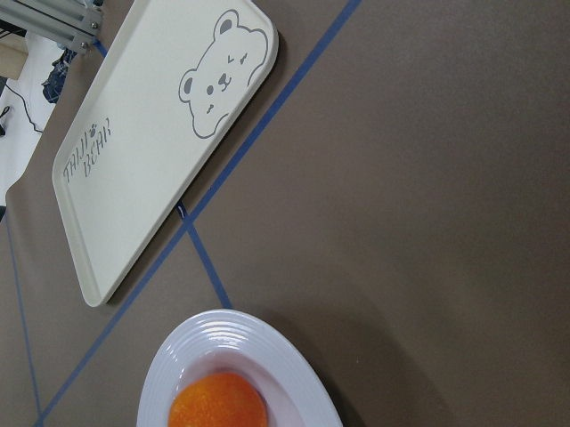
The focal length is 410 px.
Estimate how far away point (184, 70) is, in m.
0.43
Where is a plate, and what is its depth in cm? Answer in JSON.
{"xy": [215, 342], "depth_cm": 31.5}
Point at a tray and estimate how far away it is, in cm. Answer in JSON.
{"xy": [187, 62], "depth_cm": 43.3}
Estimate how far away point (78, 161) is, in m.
0.58
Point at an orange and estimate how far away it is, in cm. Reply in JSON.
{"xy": [223, 399], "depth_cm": 27.9}
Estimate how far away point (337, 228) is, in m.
0.29
